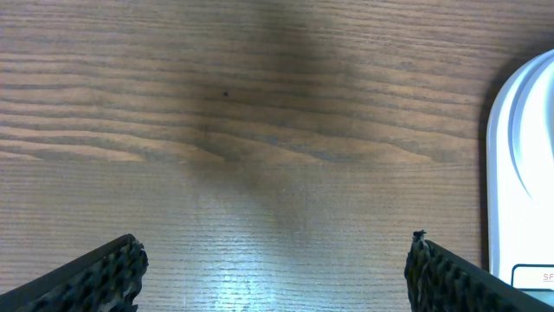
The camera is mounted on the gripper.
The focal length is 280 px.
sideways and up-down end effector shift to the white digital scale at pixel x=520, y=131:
right 16.8 centimeters, then up 0.3 centimeters
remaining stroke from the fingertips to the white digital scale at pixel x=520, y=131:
11.0 centimeters
